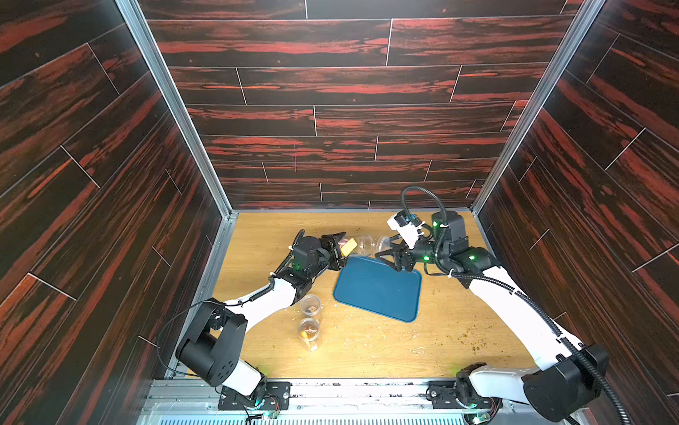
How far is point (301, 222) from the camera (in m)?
1.188
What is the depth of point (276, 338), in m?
0.864
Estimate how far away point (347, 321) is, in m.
0.899
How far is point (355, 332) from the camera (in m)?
0.873
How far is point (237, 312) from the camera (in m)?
0.478
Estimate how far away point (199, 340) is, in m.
0.466
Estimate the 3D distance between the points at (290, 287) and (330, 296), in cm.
35.7
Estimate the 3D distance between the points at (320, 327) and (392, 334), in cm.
24.3
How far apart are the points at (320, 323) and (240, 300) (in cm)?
44.4
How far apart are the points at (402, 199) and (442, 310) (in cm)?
54.0
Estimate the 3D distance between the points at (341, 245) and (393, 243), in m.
0.155
